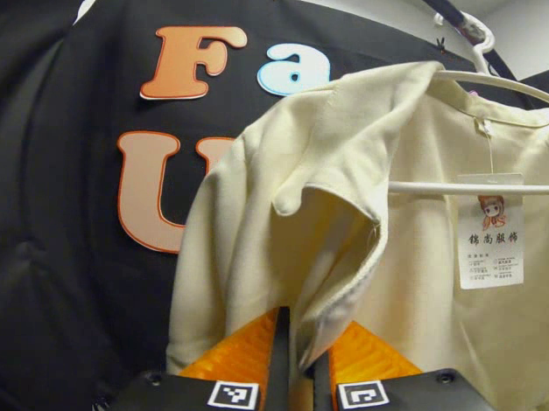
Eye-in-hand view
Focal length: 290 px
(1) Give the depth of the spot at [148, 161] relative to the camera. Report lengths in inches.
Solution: 23.9
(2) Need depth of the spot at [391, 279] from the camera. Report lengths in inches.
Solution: 6.6
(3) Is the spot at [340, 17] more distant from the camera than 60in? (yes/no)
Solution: no
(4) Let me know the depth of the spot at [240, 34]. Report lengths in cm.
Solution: 68.0
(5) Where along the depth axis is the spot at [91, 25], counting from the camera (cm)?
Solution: 58.1
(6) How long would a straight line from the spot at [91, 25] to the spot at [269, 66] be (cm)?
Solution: 65.3
